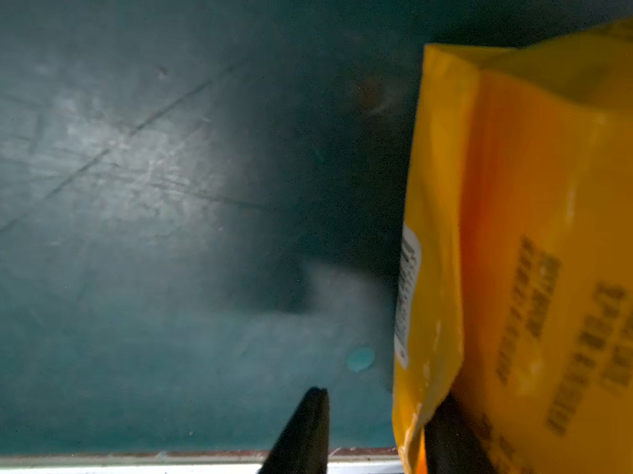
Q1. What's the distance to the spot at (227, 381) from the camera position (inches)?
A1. 5.3 inches

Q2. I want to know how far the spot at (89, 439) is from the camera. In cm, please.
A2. 14.1 centimeters

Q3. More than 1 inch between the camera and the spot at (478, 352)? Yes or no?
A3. yes

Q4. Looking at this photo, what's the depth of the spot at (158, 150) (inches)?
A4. 3.6 inches

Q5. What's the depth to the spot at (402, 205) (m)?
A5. 0.104 meters

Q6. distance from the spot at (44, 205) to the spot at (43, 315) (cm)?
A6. 3.5 centimeters

